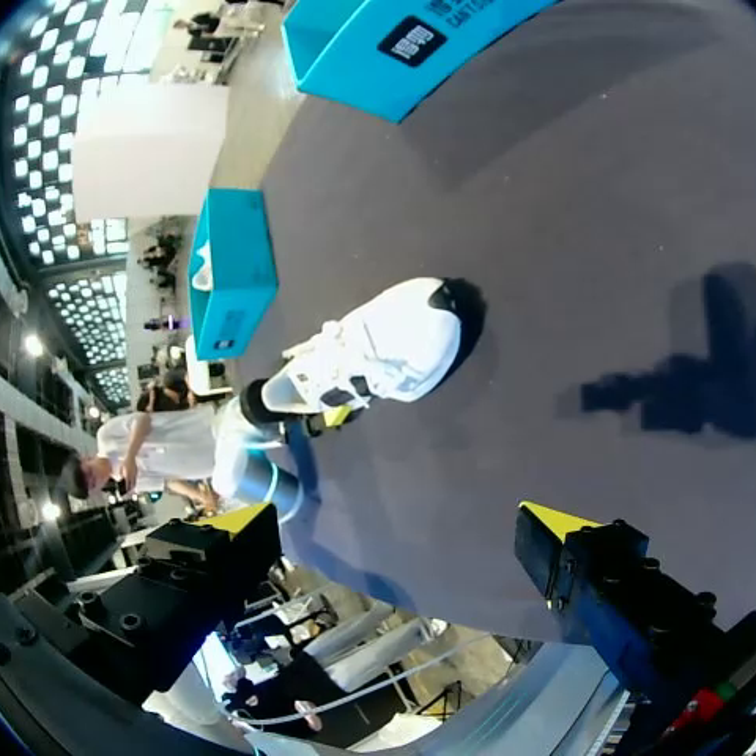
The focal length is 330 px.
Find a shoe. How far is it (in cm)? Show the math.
Pixel: (392, 350)
Endpoints: (342, 319), (385, 398)
Span in pixels = √((385 - 342)² + (398 - 319)²) = 90 px
True span ≈ 9.0 cm
Depth = focal length · true span / span in pixels = 330 · 9.0 / 90 = 33.0 cm
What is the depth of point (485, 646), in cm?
138.1
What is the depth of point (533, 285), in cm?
25.2
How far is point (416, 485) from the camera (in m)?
0.40
